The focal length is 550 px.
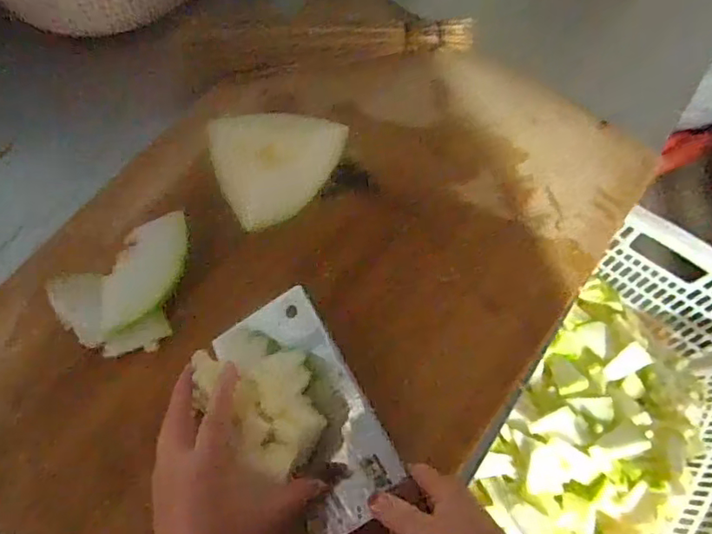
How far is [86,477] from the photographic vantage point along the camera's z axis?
0.44 metres

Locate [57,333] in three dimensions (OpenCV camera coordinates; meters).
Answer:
(-0.273, 0.061, 0.471)

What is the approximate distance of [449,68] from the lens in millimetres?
613

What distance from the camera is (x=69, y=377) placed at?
0.46 m

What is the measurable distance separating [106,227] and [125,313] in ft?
0.31

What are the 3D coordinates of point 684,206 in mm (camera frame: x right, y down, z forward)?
(861, -162, 1573)

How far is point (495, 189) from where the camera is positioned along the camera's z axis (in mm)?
569

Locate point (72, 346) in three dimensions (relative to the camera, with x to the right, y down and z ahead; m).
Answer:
(-0.257, 0.072, 0.468)

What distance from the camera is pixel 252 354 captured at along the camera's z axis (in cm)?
43.6

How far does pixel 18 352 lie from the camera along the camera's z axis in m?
0.47

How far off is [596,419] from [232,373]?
0.54m

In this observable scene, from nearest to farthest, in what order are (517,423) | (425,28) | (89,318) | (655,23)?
(89,318) → (425,28) → (517,423) → (655,23)

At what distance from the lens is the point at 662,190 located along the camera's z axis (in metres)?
1.63

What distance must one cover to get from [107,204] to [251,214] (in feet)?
0.52

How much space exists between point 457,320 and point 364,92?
0.26m

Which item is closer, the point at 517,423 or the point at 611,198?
the point at 611,198

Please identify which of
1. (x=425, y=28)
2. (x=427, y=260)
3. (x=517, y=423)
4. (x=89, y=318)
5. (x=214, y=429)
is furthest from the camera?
(x=517, y=423)

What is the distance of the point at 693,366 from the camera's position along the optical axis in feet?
2.86

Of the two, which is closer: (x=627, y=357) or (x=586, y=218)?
(x=586, y=218)

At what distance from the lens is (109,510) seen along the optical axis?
0.44 meters

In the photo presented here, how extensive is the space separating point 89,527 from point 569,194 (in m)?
0.54

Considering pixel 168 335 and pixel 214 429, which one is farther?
pixel 168 335

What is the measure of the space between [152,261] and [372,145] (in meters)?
0.25
